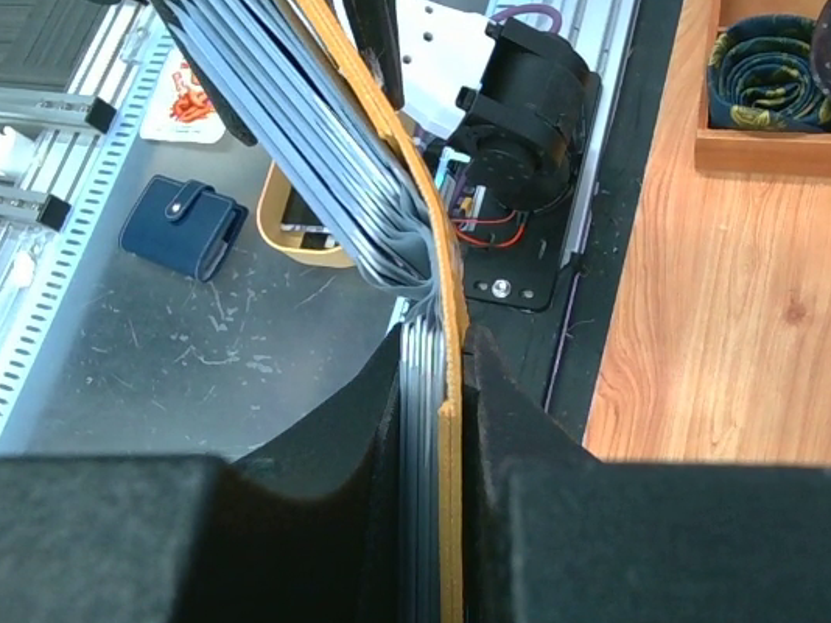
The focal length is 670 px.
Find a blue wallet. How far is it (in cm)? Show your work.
Position in the image: (187, 221)
Opposite edges: (163, 265), (204, 184)
Size in pixels = √((204 − 163)² + (265 − 184)²) = 91 px
Real size ≈ 7.8 cm
Depth = focal length × real size ÷ size in pixels = 670 × 7.8 ÷ 91 = 57.4 cm
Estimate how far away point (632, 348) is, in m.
0.454
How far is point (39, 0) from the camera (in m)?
2.245
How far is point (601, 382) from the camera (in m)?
0.452
